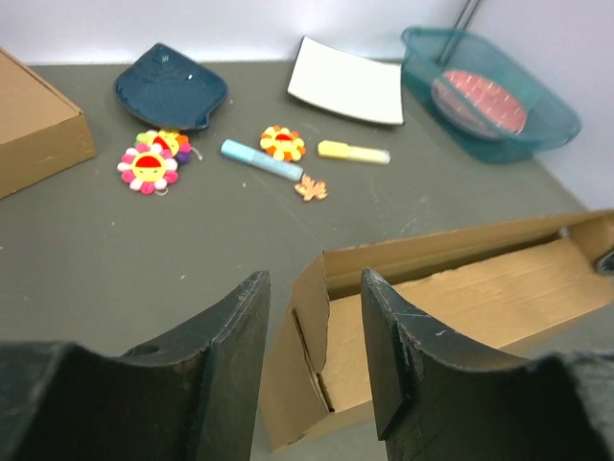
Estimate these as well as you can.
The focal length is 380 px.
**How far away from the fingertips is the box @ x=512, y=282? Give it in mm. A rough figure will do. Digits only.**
191

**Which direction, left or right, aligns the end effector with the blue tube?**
left

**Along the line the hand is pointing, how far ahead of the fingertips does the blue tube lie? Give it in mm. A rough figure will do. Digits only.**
340

